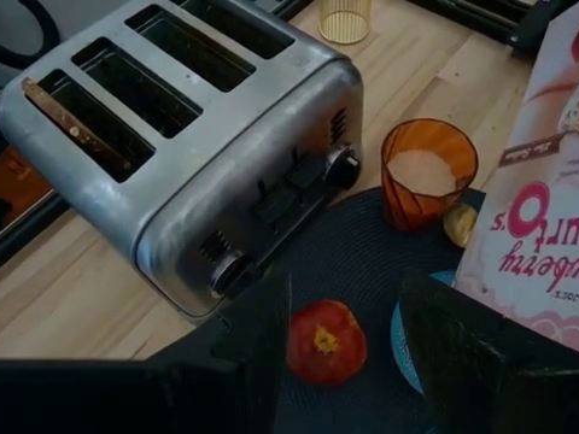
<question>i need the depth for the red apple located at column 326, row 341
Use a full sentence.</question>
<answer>Seen from the camera, the red apple located at column 326, row 341 lies at a depth of 326 millimeters.</answer>
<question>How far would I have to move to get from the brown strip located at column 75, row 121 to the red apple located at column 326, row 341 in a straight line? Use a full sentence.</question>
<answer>The estimated distance from the red apple located at column 326, row 341 to the brown strip located at column 75, row 121 is 267 millimeters.</answer>
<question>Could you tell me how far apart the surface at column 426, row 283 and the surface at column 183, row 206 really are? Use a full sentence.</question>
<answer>The 3D distance between the surface at column 426, row 283 and the surface at column 183, row 206 comes to 219 millimeters.</answer>
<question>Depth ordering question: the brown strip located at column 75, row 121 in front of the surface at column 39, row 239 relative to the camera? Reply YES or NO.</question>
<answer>YES</answer>
